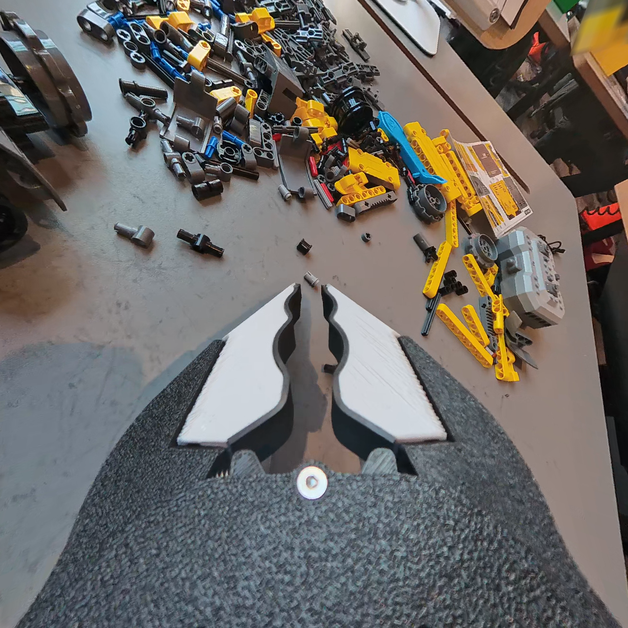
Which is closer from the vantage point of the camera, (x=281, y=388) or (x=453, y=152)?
(x=281, y=388)

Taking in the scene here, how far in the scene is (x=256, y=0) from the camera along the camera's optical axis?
0.218 meters

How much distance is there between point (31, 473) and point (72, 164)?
0.445 feet

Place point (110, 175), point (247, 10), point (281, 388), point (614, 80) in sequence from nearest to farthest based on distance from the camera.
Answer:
point (281, 388) → point (110, 175) → point (247, 10) → point (614, 80)

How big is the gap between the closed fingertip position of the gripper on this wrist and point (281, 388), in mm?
85

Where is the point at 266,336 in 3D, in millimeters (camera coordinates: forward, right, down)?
(96, -18, 8)

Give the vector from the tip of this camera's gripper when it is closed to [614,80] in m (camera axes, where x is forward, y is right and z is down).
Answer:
(1.170, 1.509, -1.160)

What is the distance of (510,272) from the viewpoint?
272 millimetres

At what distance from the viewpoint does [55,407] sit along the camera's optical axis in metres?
0.101

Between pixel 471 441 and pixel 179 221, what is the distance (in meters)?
0.161

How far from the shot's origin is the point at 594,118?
4.214 ft

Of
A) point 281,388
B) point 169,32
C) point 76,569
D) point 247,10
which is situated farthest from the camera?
point 247,10

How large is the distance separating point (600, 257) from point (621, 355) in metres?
2.371

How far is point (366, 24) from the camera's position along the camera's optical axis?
324 mm

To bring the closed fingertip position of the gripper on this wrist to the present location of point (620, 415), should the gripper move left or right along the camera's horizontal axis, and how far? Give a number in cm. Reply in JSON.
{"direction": "right", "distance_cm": 38.8}

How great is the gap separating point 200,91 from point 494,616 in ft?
0.764

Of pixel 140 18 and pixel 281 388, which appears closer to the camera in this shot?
pixel 281 388

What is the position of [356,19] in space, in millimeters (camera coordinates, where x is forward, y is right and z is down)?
(315, 51, -352)

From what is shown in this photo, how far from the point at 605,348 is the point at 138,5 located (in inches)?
24.99

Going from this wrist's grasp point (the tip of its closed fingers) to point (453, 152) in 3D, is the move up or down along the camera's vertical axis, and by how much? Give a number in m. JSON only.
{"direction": "up", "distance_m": 0.161}

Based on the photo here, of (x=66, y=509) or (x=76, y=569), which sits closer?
(x=76, y=569)

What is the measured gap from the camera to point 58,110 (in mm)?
114

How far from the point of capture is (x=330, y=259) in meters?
0.188

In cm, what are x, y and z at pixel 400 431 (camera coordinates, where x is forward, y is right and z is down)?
(6.5, 2.2, 2.9)

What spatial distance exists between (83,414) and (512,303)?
13.03 inches

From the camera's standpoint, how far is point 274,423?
0.225ft

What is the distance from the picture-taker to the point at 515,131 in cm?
47.7
